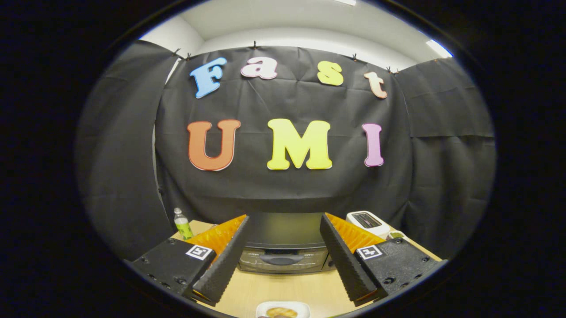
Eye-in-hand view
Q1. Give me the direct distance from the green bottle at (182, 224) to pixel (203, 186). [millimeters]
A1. Approximately 302 millimeters

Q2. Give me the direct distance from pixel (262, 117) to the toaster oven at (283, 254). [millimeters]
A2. Approximately 705 millimeters

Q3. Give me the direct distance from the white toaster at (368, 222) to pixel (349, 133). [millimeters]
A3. Approximately 573 millimeters

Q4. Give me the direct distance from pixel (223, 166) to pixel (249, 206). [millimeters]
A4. Approximately 263 millimeters

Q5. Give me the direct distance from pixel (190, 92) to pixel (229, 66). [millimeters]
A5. Approximately 324 millimeters

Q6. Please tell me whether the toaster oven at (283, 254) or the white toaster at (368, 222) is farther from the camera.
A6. The white toaster

